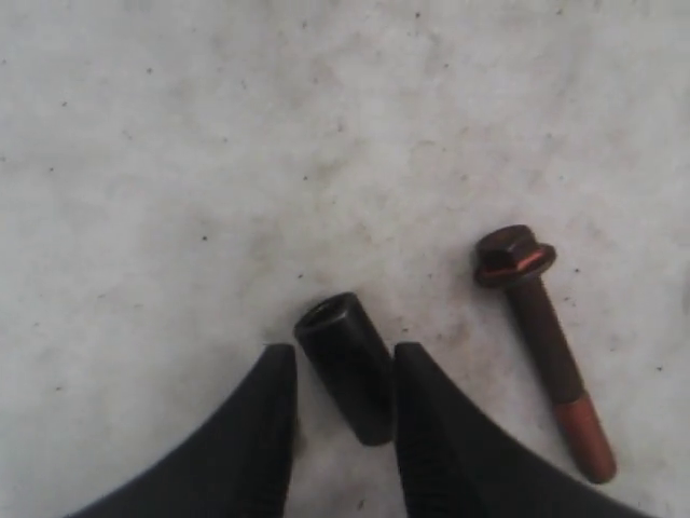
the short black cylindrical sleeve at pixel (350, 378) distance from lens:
124 mm
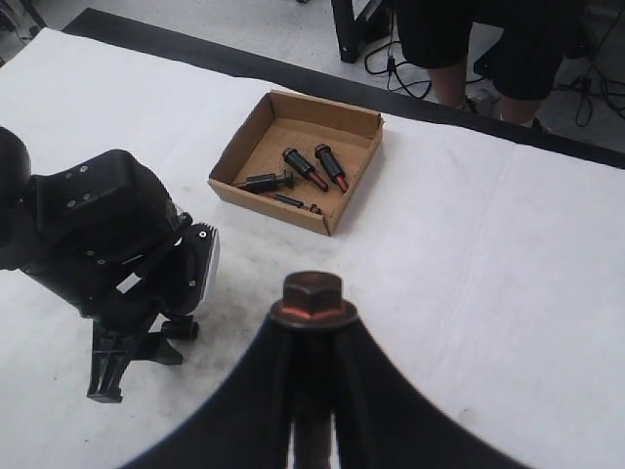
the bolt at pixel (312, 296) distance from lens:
105 mm
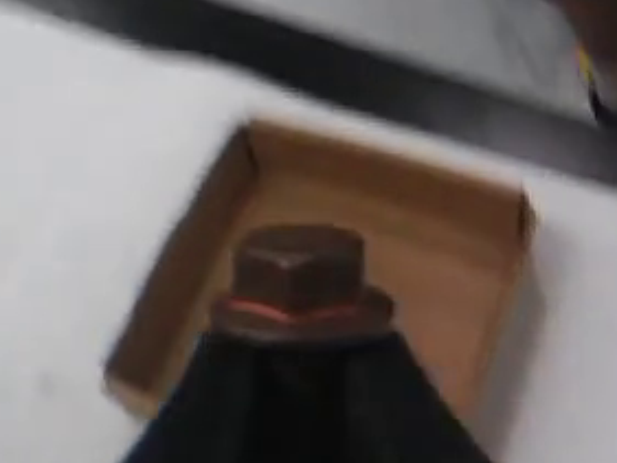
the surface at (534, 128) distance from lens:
566 mm
